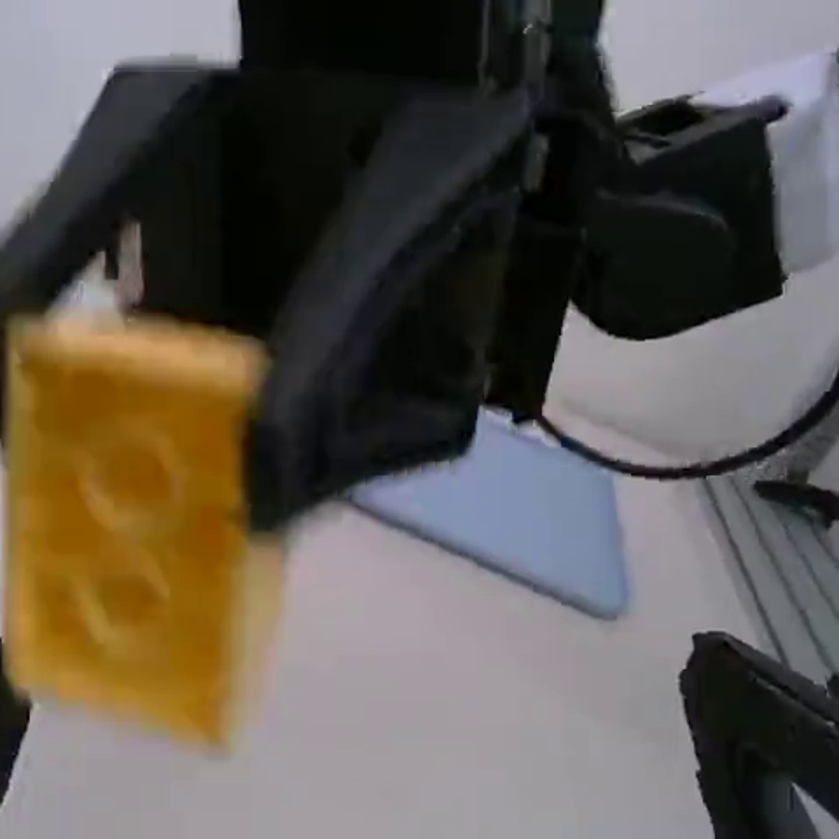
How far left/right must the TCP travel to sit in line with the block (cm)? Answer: 2.5cm left.
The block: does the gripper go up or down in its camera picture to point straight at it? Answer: Up.
